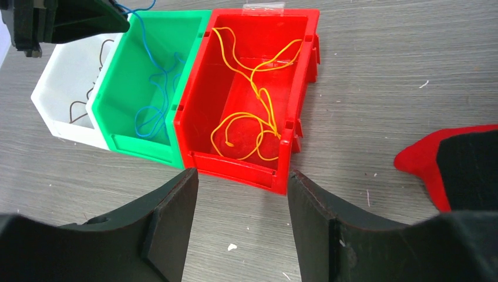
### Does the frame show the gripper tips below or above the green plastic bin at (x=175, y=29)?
below

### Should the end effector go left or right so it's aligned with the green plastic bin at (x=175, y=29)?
left

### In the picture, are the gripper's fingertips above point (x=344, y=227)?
yes

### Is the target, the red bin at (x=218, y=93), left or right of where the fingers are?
left

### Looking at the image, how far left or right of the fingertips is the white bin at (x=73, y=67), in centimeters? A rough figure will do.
left: 26 cm

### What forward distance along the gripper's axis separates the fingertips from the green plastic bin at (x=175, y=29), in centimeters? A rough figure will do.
about 24 cm

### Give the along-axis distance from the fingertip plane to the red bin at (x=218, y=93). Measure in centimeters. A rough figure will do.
about 17 cm

